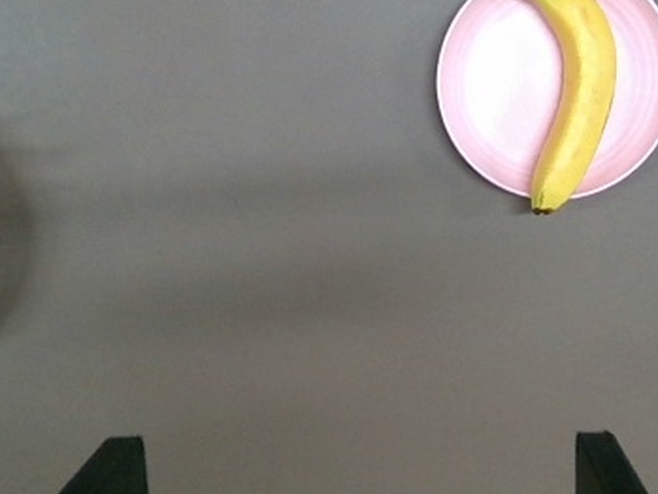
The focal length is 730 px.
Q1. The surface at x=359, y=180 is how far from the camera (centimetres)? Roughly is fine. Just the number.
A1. 63

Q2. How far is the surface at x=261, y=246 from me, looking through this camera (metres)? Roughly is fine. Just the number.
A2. 0.66

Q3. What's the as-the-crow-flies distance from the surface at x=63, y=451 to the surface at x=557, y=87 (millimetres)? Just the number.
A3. 564

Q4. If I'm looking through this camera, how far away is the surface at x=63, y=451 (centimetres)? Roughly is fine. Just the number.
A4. 73

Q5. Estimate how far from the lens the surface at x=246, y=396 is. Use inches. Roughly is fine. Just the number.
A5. 27

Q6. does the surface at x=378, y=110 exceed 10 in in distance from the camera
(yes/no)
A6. Yes.

